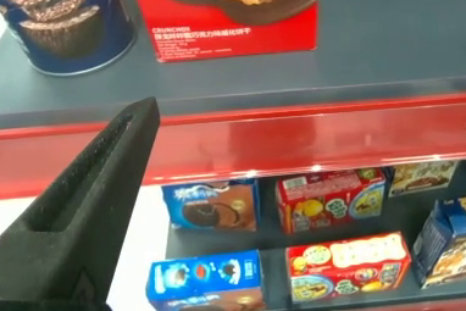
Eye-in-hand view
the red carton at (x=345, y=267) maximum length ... 139 mm
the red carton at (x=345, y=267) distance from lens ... 453 mm
